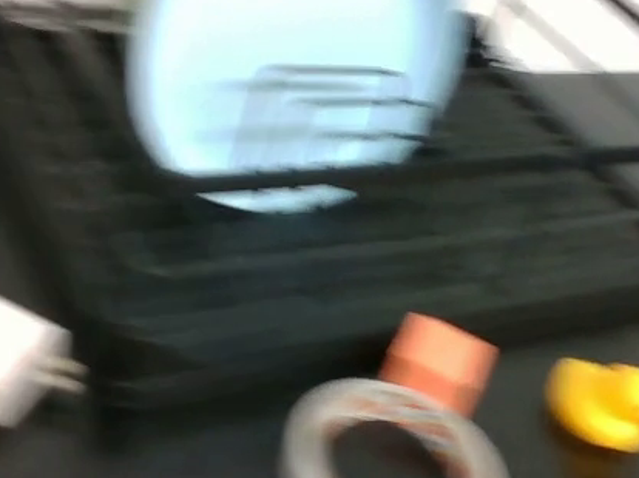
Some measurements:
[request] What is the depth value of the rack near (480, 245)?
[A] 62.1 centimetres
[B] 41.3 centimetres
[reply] [A]
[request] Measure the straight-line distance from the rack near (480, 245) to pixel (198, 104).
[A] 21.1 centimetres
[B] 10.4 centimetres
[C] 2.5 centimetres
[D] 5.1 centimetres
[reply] [A]
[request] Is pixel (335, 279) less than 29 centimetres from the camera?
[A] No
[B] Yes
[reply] [A]
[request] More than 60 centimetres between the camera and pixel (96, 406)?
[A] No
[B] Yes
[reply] [A]
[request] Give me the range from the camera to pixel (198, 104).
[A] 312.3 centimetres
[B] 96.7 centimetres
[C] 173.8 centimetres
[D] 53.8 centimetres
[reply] [D]
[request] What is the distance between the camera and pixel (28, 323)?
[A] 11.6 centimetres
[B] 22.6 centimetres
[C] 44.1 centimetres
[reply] [C]
